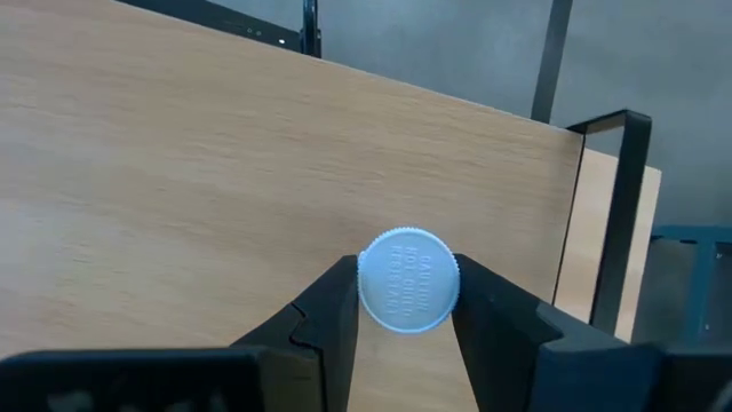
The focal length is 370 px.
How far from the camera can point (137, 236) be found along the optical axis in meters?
0.140

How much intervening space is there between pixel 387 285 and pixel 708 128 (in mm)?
1794

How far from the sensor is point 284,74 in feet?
0.493

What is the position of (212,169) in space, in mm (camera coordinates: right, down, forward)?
(-63, -15, 145)

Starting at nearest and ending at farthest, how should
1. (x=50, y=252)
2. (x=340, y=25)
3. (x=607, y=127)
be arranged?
(x=50, y=252), (x=607, y=127), (x=340, y=25)

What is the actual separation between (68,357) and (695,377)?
0.060m

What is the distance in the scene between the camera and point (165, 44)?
14.3 centimetres

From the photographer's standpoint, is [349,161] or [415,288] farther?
[349,161]

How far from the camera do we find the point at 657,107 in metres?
1.321

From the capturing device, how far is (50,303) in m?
0.135

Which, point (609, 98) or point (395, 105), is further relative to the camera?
point (609, 98)

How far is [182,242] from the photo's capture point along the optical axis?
0.143 metres

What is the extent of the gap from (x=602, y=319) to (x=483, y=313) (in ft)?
0.266

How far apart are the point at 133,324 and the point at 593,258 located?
0.354 m

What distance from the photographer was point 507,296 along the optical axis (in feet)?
0.253

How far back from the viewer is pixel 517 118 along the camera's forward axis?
166mm

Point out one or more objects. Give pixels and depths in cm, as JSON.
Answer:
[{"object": "shelf", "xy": [172, 149], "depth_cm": 14.3}]

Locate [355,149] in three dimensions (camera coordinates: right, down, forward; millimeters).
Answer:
(-7, -24, 153)
